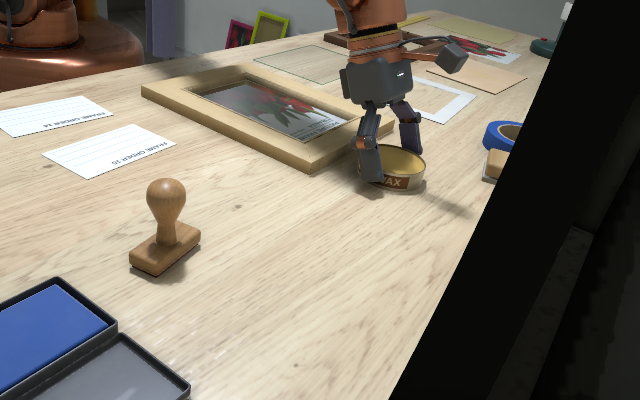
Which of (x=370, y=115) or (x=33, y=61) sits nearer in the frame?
(x=370, y=115)

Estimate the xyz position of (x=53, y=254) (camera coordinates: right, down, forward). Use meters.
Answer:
(-0.223, 0.046, 0.431)

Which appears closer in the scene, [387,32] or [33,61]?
[387,32]

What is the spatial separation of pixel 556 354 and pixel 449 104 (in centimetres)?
78.4

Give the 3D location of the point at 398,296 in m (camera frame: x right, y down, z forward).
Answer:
(0.069, 0.085, 0.453)

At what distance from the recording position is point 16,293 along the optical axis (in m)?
0.388

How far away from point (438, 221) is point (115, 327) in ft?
1.159

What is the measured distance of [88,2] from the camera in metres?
1.149

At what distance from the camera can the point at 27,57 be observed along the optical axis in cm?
92.3

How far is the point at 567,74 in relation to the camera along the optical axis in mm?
23

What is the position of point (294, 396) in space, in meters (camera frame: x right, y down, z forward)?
(-0.017, 0.133, 0.348)

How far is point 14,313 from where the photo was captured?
0.354 metres

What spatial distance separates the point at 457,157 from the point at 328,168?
0.206 m

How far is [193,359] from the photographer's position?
361 mm

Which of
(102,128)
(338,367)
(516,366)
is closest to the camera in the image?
(338,367)

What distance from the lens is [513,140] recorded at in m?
0.819

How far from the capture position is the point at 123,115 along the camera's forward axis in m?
0.680

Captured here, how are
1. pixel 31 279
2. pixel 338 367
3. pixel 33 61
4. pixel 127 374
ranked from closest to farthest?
pixel 127 374, pixel 338 367, pixel 31 279, pixel 33 61

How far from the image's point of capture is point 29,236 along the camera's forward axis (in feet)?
1.462

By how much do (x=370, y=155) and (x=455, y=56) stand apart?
0.137 meters

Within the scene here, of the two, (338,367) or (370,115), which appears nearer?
(338,367)

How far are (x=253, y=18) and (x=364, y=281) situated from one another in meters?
2.800

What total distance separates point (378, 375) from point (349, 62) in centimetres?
35.6
